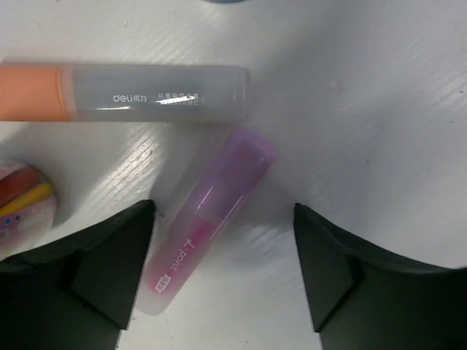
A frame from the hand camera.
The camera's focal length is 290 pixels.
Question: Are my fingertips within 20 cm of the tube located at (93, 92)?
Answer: yep

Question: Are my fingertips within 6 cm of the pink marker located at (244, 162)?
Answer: yep

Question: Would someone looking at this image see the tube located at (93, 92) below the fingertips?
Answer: nope

